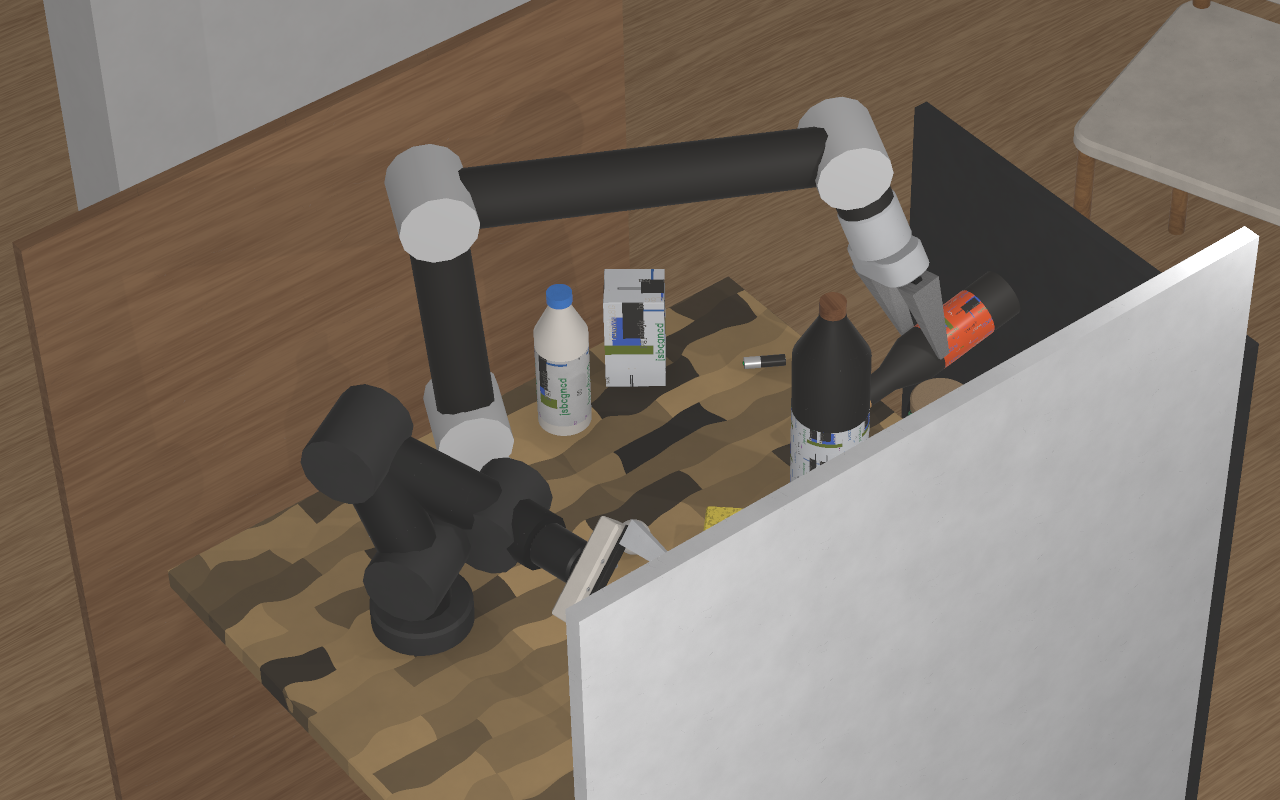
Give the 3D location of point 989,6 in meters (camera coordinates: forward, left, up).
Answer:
(6.199, -0.623, 0.701)

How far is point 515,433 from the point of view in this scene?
4.09 metres

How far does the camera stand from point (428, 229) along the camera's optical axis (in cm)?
366.3

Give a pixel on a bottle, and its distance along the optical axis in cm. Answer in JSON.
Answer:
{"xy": [961, 331], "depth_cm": 399.0}

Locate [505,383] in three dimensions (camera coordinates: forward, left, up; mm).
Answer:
(4489, 174, 21)

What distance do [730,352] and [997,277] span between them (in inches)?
14.12

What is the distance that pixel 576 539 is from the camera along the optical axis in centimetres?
377.5

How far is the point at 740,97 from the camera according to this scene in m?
6.02

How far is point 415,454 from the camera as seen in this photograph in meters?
3.73

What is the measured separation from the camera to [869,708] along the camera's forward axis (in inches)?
135.09

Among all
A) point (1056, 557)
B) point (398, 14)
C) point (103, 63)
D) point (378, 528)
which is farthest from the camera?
point (398, 14)

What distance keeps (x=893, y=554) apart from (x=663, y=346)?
852mm

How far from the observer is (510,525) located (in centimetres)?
379.4

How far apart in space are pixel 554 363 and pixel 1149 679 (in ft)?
2.54

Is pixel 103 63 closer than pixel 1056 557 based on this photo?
No

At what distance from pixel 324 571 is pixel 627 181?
581 millimetres

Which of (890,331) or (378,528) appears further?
(890,331)

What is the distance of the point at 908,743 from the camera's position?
3516mm
